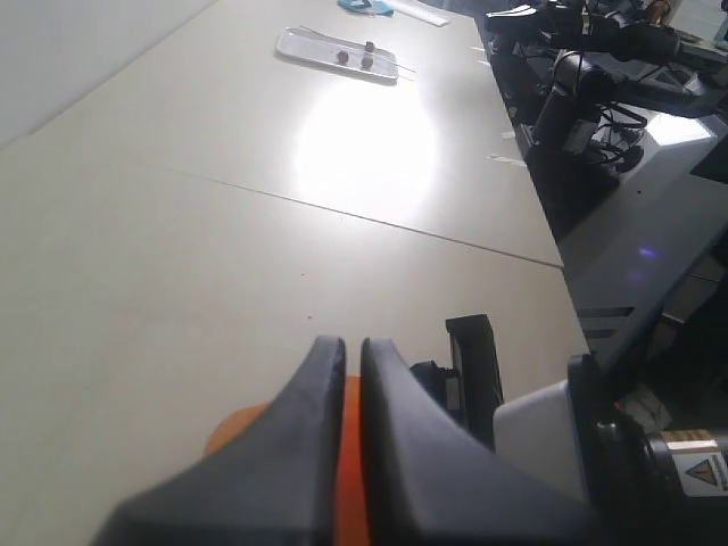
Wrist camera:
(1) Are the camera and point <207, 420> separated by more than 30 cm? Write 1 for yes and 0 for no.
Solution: 1
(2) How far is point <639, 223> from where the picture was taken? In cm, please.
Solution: about 143.0 cm
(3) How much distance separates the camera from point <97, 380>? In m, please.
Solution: about 0.485 m
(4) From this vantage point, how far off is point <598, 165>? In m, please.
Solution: about 1.347 m
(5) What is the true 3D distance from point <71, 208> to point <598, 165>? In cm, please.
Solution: about 114.7 cm
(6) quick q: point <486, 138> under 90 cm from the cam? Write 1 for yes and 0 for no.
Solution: 0
